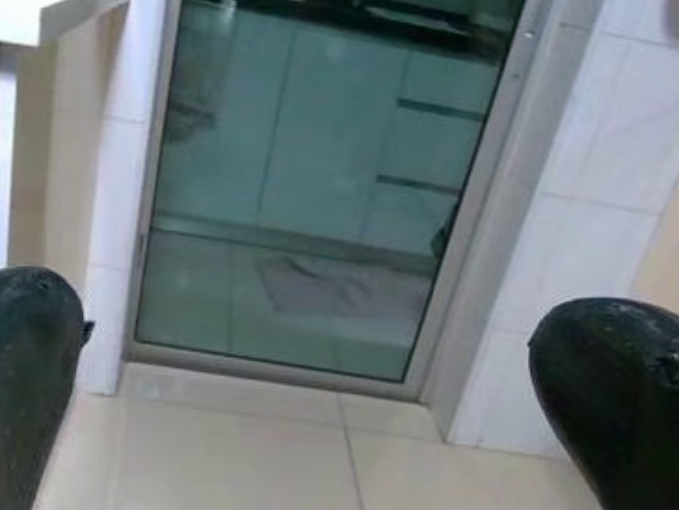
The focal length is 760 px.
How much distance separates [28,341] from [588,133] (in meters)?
1.115

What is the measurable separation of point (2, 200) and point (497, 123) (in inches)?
31.45

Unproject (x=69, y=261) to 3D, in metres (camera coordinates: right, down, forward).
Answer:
(-0.369, 0.009, 0.988)

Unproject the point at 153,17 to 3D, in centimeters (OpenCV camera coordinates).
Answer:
(-27.0, -34.3, 105.8)

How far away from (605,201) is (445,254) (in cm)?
28.8

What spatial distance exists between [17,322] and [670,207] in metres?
1.197

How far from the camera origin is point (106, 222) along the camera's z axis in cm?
114.9

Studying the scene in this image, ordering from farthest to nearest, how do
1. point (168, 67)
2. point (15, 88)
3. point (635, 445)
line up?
point (168, 67) > point (15, 88) > point (635, 445)

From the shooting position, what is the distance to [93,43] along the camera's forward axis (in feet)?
2.984

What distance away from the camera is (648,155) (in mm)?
1119

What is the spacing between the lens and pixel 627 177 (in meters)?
1.134

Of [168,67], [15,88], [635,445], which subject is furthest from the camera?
[168,67]

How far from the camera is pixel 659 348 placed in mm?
83

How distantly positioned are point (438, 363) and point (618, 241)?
0.394 metres

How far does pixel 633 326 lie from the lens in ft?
0.293

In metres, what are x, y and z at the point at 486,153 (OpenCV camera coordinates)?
(0.232, -0.163, 1.239)

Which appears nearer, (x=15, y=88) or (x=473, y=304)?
(x=15, y=88)

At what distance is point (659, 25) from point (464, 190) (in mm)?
379

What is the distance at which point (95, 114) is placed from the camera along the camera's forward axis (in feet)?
3.262

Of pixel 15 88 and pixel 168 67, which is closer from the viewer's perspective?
pixel 15 88

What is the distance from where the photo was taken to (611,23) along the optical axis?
105.1 cm

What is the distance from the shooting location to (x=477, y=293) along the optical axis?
1.290 meters

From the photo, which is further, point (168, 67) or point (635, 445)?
point (168, 67)
